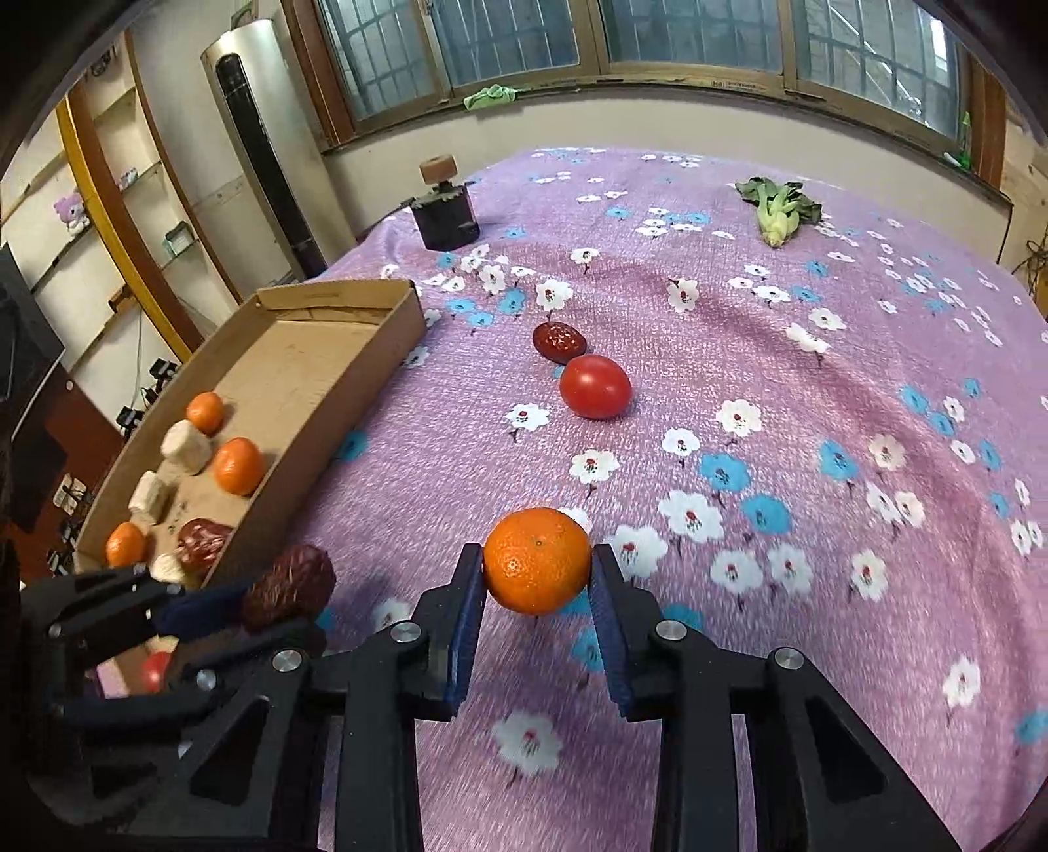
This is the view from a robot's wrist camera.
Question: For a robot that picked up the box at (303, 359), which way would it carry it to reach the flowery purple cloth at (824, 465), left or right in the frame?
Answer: Right.

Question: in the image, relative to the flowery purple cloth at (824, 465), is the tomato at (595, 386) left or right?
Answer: Left.

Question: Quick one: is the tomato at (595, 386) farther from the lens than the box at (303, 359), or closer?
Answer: Closer.

